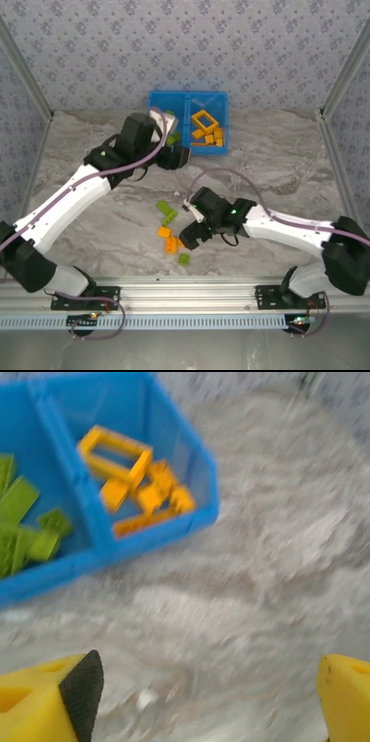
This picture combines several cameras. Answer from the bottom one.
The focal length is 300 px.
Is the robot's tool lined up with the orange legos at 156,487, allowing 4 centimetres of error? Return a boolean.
False
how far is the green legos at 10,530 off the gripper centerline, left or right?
It's 20.9 centimetres to the left.
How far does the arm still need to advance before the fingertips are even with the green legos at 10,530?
23.0 centimetres.
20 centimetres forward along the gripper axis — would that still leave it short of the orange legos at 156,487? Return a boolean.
True
